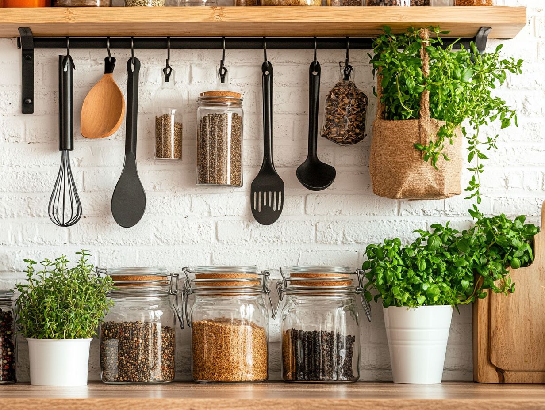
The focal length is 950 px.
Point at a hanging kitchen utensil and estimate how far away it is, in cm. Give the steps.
Pixel: (64, 177)
Edges: (64, 225), (67, 39)
Size in pixels = √((67 − 64)² + (225 − 39)²) = 186 px
Physical size ≈ 30.2 cm
Depth = focal length × physical size ÷ size in pixels = 950 × 30.2 ÷ 186 = 154.2 cm
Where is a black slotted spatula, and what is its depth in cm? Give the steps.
Pixel: (266, 174)
Edges: (266, 223), (268, 61)
Size in pixels = √((268 − 266)² + (223 − 61)²) = 162 px
Physical size ≈ 26.3 cm
Depth = focal length × physical size ÷ size in pixels = 950 × 26.3 ÷ 162 = 154.2 cm
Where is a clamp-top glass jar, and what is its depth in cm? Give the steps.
Pixel: (140, 327)
Edges: (133, 382), (147, 268)
Size in pixels = √((147 − 133)² + (382 − 268)²) = 115 px
Physical size ≈ 17.4 cm
Depth = focal length × physical size ÷ size in pixels = 950 × 17.4 ÷ 115 = 143.7 cm
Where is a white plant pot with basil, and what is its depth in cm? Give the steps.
Pixel: (440, 285)
Edges: (388, 343), (520, 216)
Size in pixels = √((520 − 388)² + (343 − 216)²) = 183 px
Physical size ≈ 28.1 cm
Depth = focal length × physical size ÷ size in pixels = 950 × 28.1 ÷ 183 = 145.9 cm
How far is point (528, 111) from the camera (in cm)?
156.3
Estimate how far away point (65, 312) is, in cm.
139.2
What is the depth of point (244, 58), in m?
1.57
